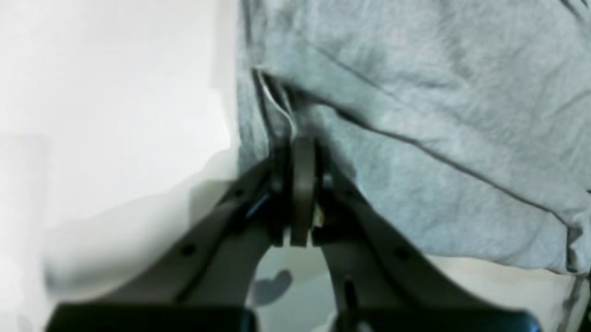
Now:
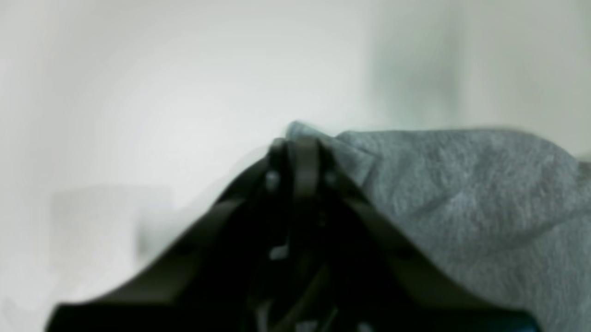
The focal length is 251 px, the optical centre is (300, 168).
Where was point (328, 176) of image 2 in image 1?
on the gripper
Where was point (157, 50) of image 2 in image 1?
out of view
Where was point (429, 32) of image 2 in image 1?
out of view
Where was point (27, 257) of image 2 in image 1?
out of view
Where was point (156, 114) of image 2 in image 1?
out of view
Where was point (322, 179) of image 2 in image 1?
on the gripper
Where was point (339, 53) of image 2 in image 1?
out of view
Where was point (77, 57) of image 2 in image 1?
out of view
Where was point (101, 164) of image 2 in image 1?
out of view
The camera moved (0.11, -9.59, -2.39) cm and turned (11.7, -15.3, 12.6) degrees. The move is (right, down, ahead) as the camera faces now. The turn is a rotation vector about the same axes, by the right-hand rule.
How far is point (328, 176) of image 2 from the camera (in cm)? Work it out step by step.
Same point in image 1: it moves with the camera, so can't triangulate
Depth ≈ 9.4 cm
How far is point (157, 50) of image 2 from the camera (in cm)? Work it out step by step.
Same point in image 1: out of view, so can't triangulate
Depth ≈ 10.8 cm
